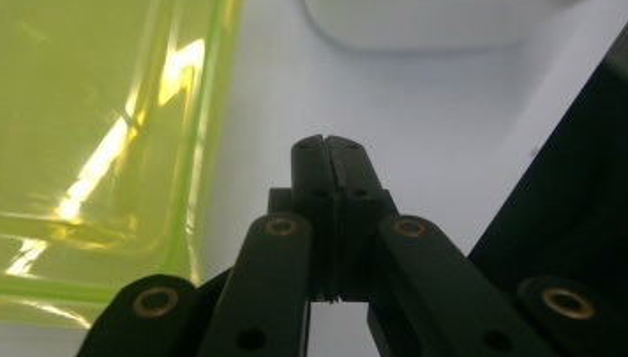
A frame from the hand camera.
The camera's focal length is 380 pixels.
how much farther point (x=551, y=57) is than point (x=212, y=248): 5.5 cm.
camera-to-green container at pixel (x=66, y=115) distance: 14.7 cm.
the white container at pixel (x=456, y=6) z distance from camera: 19.7 cm.
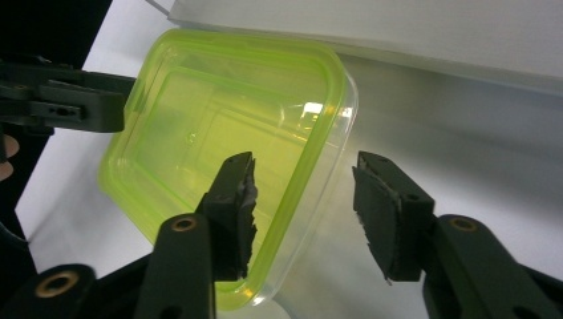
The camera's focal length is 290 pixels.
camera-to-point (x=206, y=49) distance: 16.9 cm.
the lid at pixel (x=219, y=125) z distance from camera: 18.5 cm.
